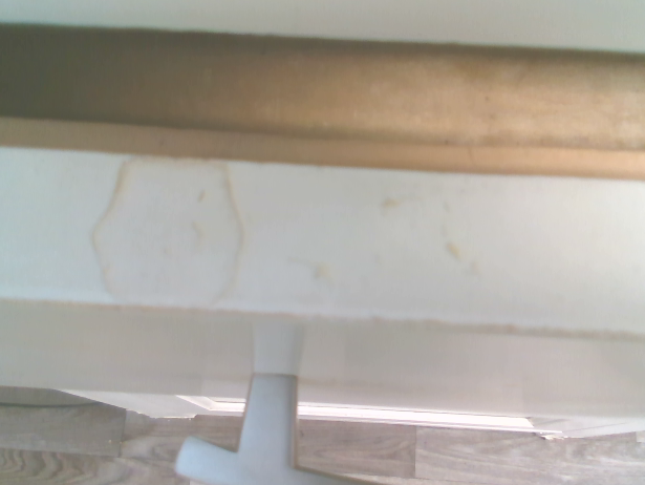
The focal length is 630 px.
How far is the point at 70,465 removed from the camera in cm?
86.9

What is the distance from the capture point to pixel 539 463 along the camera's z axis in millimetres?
869

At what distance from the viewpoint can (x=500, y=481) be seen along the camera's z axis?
0.86 metres

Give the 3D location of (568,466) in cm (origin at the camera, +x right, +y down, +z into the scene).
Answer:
(33.3, 30.3, 86.8)

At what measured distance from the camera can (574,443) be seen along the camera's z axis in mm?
877

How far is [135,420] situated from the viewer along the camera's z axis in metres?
0.89

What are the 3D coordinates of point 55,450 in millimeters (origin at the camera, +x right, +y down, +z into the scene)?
(-362, 283, 875)

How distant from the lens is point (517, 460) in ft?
2.86

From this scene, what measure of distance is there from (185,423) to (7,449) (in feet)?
0.79

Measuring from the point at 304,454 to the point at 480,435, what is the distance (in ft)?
0.80

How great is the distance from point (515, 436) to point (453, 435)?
0.278 feet

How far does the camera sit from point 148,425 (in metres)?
0.88

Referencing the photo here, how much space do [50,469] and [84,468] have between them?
45mm

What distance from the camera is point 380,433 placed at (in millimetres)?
881

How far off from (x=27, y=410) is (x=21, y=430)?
2.7cm

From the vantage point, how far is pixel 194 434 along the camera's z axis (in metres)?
0.88

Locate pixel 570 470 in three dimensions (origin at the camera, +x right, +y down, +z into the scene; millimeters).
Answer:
(334, 308, 866)
